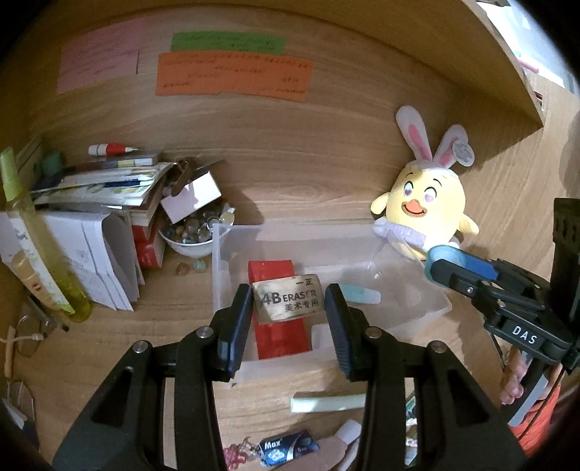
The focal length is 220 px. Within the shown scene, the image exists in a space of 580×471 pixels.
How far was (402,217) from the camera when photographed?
348mm

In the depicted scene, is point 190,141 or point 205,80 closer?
point 205,80

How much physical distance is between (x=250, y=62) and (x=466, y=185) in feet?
1.419

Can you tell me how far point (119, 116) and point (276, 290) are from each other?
30.9 centimetres

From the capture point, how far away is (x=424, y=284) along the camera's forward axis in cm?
25.2

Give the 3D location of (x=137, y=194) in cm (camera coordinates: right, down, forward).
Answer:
(-14.2, -3.7, 17.1)

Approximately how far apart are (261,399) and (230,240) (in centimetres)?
18.2

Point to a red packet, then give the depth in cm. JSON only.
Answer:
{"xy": [270, 270], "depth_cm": 26.6}

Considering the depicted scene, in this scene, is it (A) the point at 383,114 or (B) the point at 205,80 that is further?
(A) the point at 383,114

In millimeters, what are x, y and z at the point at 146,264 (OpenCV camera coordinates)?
(-186, 40, 245)

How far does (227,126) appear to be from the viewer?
276mm

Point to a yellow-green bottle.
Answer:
(34, 246)

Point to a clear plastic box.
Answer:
[222,275]

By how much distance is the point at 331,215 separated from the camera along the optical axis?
0.430 m

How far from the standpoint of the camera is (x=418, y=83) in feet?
0.937

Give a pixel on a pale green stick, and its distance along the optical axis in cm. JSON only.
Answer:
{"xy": [326, 402], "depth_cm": 16.7}

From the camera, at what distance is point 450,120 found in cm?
33.3

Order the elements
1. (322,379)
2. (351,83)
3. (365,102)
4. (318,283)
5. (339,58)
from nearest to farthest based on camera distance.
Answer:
(318,283)
(322,379)
(339,58)
(351,83)
(365,102)

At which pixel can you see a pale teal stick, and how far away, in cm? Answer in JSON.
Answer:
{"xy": [363, 295], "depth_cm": 28.1}

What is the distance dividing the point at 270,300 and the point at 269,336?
11.5 cm

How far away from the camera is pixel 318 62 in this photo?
0.802 feet

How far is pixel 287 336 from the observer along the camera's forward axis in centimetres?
21.7

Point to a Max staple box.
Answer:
(288, 444)
